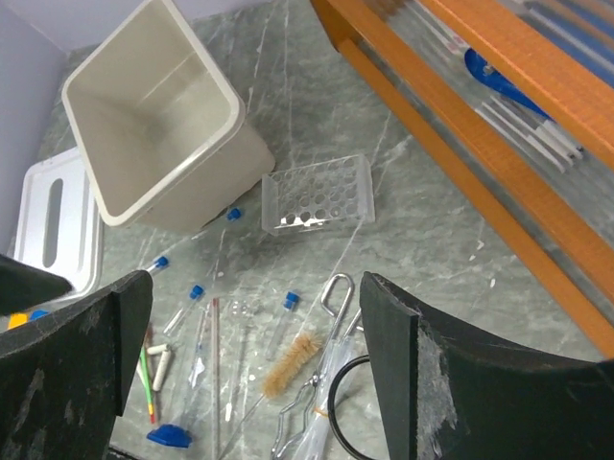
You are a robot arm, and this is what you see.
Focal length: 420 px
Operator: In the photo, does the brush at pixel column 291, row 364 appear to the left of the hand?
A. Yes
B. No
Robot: B
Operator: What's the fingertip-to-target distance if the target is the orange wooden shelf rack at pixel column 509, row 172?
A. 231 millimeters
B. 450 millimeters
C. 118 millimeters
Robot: A
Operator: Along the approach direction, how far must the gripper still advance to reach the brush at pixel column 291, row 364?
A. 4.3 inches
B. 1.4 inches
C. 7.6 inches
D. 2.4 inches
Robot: A
